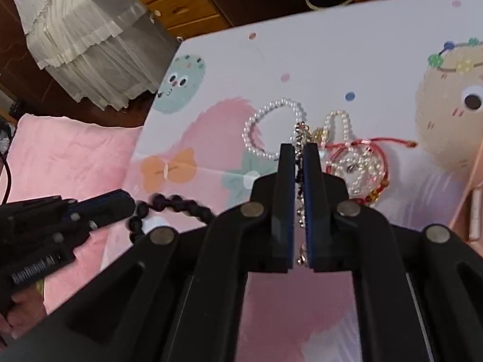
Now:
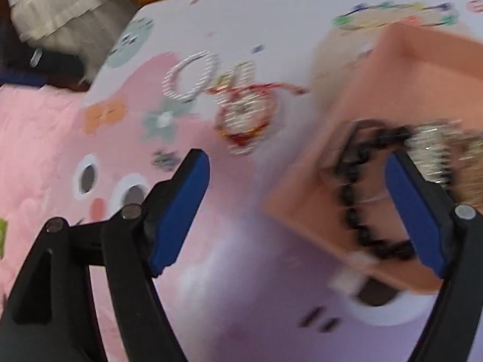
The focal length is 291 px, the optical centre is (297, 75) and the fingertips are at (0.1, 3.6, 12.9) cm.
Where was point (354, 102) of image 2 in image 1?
out of view
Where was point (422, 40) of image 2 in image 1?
out of view
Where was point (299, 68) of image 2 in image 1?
[403, 118]
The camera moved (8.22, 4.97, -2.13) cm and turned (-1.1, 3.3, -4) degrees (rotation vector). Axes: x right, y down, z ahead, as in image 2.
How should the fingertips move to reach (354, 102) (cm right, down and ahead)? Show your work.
Same point in image 1: out of view, so can't triangulate
Estimated depth ≈ 20.7 cm
Right of the camera = (x − centre x) × depth / focal length = (354 − 297) × 20.7 / 291 = 4.1 cm
Down from the camera = (y − centre y) × depth / focal length = (102 − 75) × 20.7 / 291 = 1.9 cm
From the fingertips = (right, down, depth) − fingertips = (4.1, 1.9, 20.7) − (0.1, 3.6, 12.9) = (4.0, -1.7, 7.8) cm
Would the fingertips close on that exact spot? no
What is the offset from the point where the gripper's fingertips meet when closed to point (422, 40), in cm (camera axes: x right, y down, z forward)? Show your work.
Same point in image 1: out of view, so can't triangulate
Estimated depth ≈ 22.6 cm
Right of the camera ≈ 10.4 cm
Down from the camera ≈ -2.9 cm
From the fingertips = (right, down, depth) − fingertips = (10.4, -2.9, 22.6) − (0.1, 3.6, 12.9) = (10.3, -6.5, 9.7) cm
Would the fingertips close on that exact spot? no
